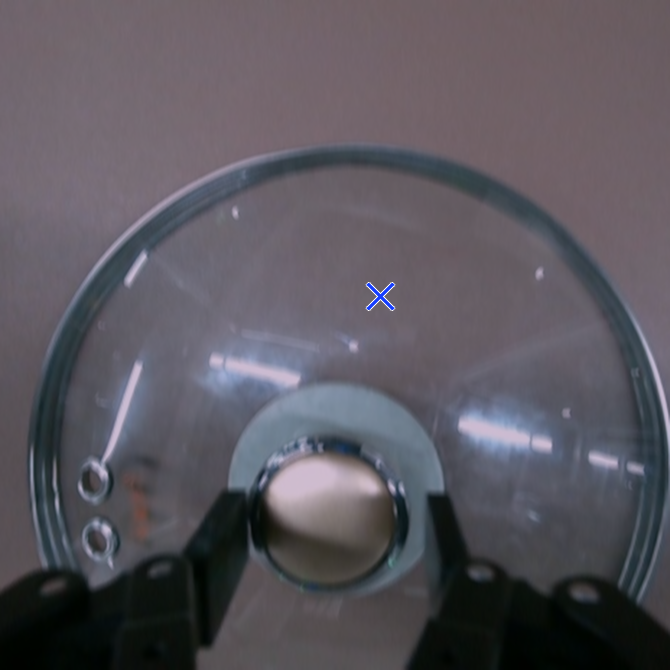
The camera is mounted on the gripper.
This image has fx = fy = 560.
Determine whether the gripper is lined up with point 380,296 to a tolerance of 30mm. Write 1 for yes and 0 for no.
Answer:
0
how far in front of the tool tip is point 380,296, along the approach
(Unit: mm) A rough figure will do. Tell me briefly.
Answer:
About 56mm.
